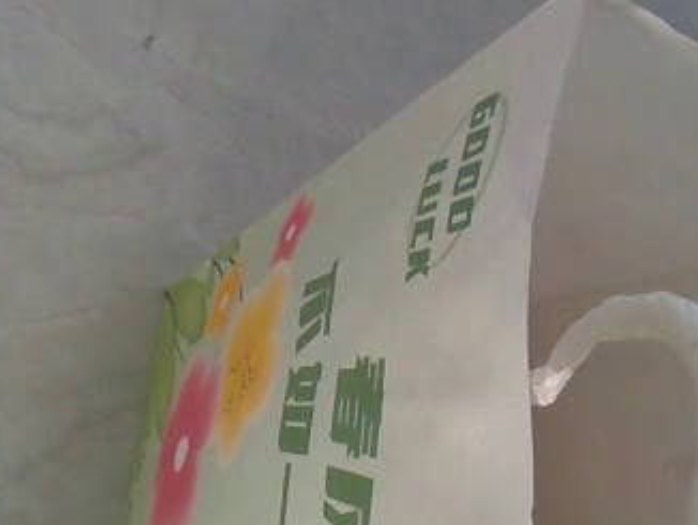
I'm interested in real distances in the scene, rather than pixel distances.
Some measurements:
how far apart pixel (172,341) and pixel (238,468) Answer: 12.8 cm
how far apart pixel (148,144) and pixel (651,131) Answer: 24.3 cm
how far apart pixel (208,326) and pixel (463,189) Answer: 14.8 cm
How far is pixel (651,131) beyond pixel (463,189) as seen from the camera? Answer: 4.9 cm
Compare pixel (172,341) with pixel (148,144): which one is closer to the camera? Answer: Pixel (172,341)
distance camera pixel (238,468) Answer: 21.0 cm
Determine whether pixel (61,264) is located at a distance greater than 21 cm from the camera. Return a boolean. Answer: True
